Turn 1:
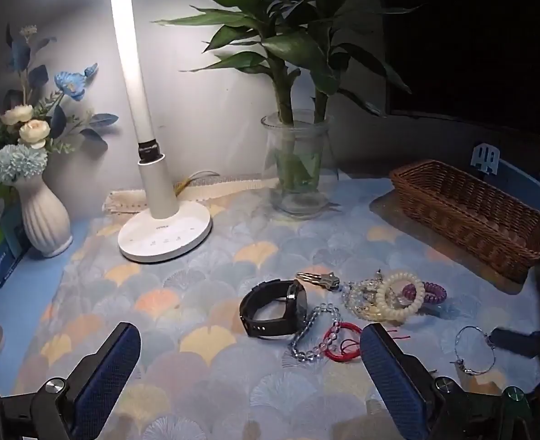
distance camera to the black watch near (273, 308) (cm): 30.0
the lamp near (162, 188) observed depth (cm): 43.4
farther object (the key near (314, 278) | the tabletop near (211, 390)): key
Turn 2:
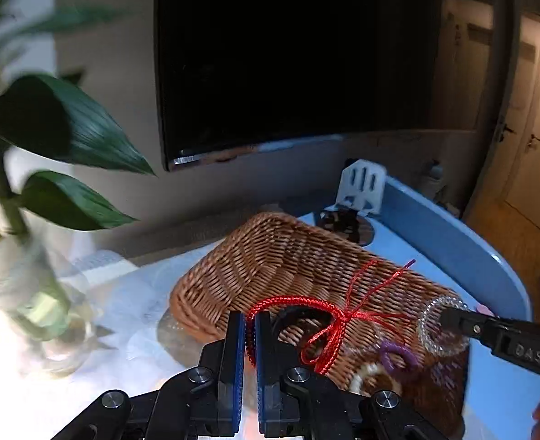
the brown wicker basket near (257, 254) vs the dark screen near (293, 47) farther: brown wicker basket
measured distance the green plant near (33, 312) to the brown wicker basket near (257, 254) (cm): 26.8
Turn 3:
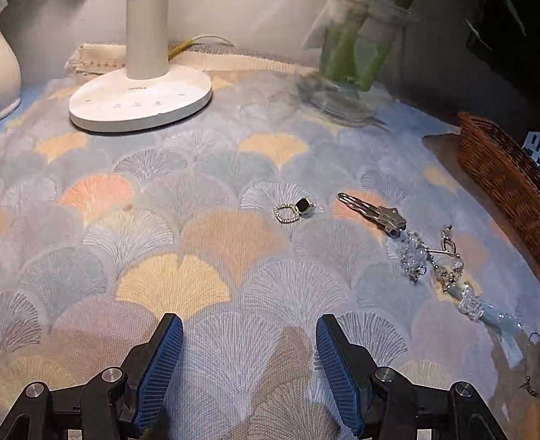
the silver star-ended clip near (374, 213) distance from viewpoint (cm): 20.1
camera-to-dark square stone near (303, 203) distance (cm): 18.6
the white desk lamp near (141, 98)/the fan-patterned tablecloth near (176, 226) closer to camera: fan-patterned tablecloth
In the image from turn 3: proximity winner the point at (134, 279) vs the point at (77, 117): point at (134, 279)
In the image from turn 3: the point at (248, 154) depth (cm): 22.3
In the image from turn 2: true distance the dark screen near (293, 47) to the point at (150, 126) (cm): 18.5
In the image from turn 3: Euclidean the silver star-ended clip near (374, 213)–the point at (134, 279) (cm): 16.8
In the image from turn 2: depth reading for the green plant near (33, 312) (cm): 17.9
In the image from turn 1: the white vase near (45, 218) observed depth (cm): 38.2
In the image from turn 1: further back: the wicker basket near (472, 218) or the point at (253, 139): point at (253, 139)
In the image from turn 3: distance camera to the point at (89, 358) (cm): 10.0
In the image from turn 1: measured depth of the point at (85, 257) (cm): 39.6
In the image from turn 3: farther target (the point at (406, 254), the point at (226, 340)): point at (406, 254)
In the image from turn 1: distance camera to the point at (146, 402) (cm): 19.9
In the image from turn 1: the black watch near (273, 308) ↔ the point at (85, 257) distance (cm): 33.2
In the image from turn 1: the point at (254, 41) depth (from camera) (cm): 38.6
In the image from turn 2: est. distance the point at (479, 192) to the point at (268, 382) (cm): 180.8
